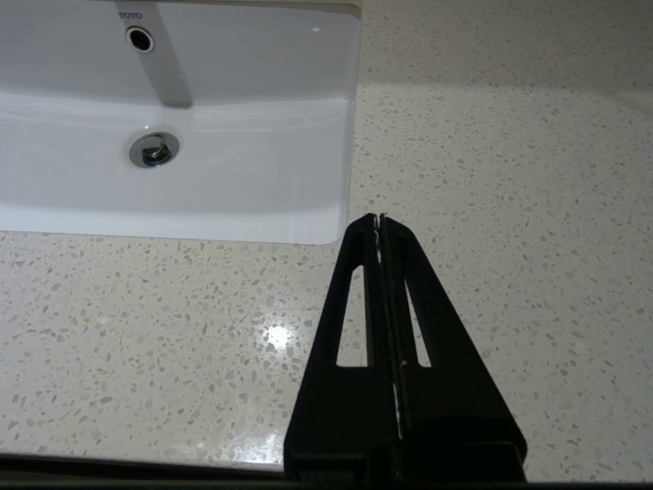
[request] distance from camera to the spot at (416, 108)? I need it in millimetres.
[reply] Approximately 333 mm.
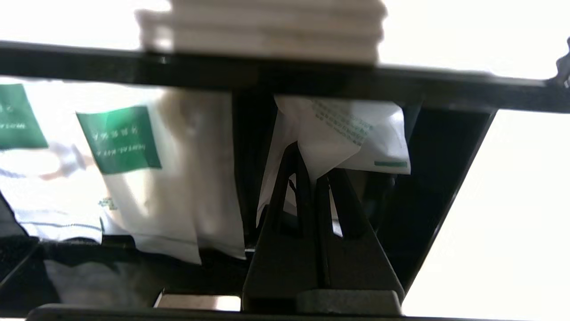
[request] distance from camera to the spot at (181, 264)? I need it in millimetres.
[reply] Approximately 158 mm.
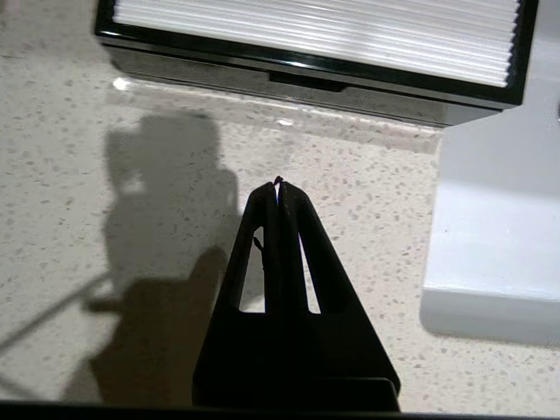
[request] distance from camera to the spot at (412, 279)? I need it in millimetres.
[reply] Approximately 273 mm.
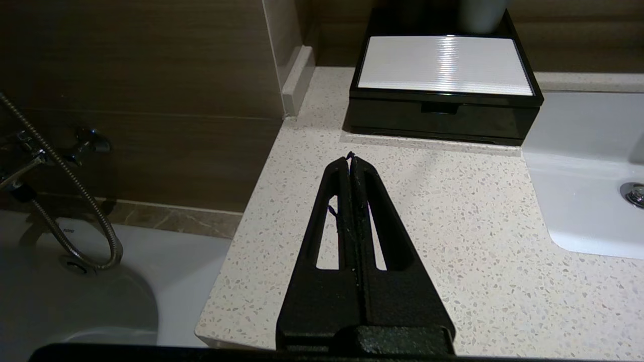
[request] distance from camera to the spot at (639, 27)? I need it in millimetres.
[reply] Approximately 520 mm.
